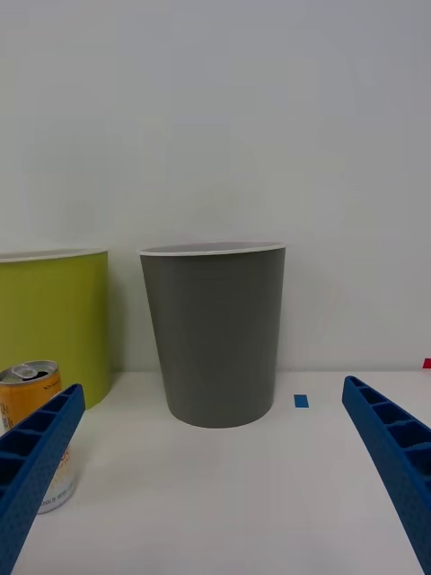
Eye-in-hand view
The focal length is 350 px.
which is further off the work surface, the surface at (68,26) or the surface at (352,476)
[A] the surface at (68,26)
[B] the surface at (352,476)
A
